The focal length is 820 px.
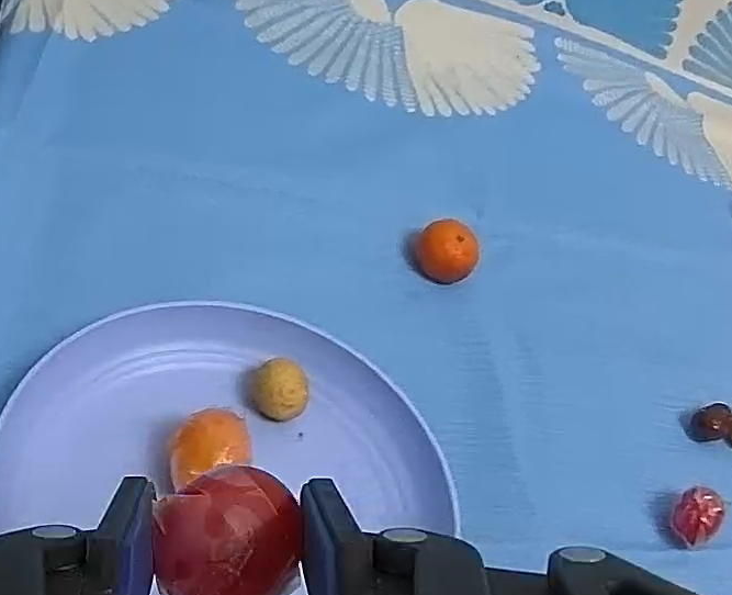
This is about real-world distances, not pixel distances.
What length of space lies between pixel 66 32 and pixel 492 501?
1.396ft

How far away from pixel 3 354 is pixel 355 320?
192mm

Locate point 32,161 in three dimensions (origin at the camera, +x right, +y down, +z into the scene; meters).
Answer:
(-0.192, -0.080, 0.441)

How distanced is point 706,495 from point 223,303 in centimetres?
28.0

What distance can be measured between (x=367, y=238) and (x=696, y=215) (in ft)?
1.008

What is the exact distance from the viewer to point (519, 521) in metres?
0.399

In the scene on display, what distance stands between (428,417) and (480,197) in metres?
0.195

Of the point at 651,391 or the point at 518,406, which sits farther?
the point at 651,391

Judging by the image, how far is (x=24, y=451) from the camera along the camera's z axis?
1.038 ft

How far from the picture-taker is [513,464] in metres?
0.421

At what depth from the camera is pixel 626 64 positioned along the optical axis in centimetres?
74.5

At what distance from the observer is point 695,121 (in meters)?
0.735

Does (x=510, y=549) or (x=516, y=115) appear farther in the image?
(x=516, y=115)

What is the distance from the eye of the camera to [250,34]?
23.57 inches

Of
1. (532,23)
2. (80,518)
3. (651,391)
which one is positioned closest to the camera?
(80,518)

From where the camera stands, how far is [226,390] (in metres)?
0.383

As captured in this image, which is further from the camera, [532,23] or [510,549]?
[532,23]

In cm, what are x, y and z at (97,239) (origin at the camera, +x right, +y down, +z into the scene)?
(-14.6, -3.2, 42.6)

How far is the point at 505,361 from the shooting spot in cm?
47.0

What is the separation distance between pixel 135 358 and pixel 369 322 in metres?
0.141

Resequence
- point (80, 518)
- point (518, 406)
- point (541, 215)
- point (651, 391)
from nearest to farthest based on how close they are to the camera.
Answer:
point (80, 518), point (518, 406), point (651, 391), point (541, 215)

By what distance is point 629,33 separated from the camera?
0.745m

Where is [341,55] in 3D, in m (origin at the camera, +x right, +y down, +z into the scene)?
(-0.015, -0.187, 0.614)
